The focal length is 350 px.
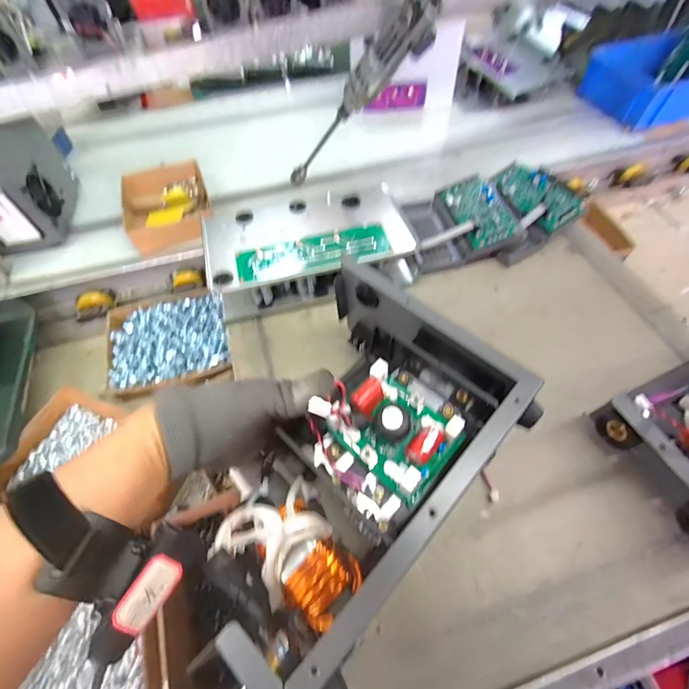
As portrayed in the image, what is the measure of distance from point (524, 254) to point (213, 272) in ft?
1.509

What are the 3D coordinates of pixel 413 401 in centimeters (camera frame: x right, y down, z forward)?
(5.7, 4.7, 29.0)

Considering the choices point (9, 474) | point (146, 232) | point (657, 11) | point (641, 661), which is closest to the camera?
point (641, 661)

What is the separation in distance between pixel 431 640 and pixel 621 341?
434mm

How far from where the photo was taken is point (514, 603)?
1.039 feet

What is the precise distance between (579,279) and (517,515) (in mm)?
361

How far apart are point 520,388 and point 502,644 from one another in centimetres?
22.8

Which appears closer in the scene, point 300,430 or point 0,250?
point 300,430

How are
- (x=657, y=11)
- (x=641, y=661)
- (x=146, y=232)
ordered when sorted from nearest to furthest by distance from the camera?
(x=641, y=661), (x=146, y=232), (x=657, y=11)

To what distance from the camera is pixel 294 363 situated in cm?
46.0

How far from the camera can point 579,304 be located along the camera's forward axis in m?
0.499

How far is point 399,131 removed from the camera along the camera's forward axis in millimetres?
842

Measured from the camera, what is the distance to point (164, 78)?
0.380m

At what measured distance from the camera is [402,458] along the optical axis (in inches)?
10.74

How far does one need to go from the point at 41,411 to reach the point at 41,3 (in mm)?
1492

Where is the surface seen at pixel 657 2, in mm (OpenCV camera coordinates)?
(676, -738, 753)

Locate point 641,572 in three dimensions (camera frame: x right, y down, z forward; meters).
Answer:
(0.278, 0.213, 0.327)

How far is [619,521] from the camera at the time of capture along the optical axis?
35.0cm

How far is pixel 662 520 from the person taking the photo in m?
0.346

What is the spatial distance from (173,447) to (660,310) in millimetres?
631

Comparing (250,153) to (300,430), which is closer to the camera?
(300,430)

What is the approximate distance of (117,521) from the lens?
194mm
